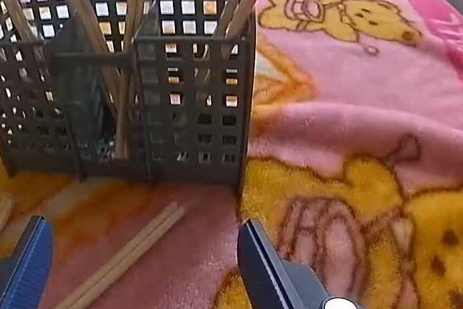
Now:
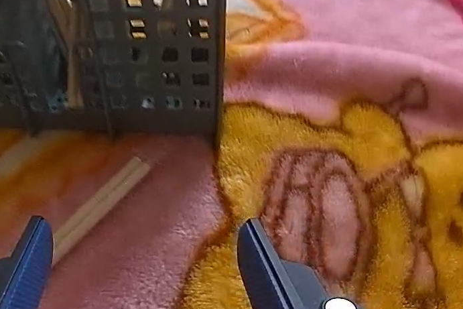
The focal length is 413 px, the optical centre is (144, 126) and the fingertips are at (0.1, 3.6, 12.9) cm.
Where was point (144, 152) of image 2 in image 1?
[179, 198]
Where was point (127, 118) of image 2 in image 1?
[165, 169]
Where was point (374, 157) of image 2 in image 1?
[370, 203]
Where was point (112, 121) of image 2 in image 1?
[152, 171]
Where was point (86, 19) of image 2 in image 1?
[136, 88]
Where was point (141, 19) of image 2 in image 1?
[181, 88]
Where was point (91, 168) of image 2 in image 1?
[134, 211]
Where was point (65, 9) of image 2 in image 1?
[115, 77]
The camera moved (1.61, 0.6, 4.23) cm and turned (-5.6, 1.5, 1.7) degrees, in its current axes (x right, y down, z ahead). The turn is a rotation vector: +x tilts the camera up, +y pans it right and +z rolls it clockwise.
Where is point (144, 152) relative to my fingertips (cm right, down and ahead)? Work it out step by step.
Same point in image 1: (179, 198)
Lens distortion: small
Without the rotation = (179, 198) rotated by (5.6, -1.5, -1.7) degrees = (169, 156)
Disparity in x = 169 - 144 = 25 px
Pixels from centre = 169 - 144 = 25 px
Depth = (focal length × move right - pixels from centre × move ahead) / disparity = (413 × 1.61 - 25 × 4.23) / 25 = (664.93 - 105.75) / 25 = 559.18 / 25 = 22.4 cm
Right of the camera = (x - centre x) × depth / focal length = (144 - 144) × 22.4 / 413 = 0.0 cm
Down from the camera = (y - centre y) × depth / focal length = (152 - 126) × 22.4 / 413 = 1.4 cm
From the fingertips = (right, down, depth) - fingertips = (0.0, 1.4, 22.4) - (0.1, 3.6, 12.9) = (-0.1, -2.2, 9.5) cm
Would closing now pinch that exact spot? no
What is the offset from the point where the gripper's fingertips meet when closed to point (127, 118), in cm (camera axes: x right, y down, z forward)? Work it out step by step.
Same point in image 1: (165, 169)
Lens distortion: small
Without the rotation = (165, 169) rotated by (5.6, -1.5, -1.7) degrees = (155, 128)
Disparity in x = 155 - 127 = 28 px
Pixels from centre = 155 - 144 = 11 px
Depth = (focal length × move right - pixels from centre × move ahead) / disparity = (413 × 1.61 - 11 × 4.23) / 28 = (664.93 - 46.53) / 28 = 618.4 / 28 = 22.1 cm
Right of the camera = (x - centre x) × depth / focal length = (127 - 144) × 22.1 / 413 = -0.9 cm
Down from the camera = (y - centre y) × depth / focal length = (118 - 126) × 22.1 / 413 = -0.4 cm
From the fingertips = (right, down, depth) - fingertips = (-0.9, -0.4, 22.1) - (0.1, 3.6, 12.9) = (-1.0, -4.0, 9.2) cm
Would closing now pinch that exact spot? no
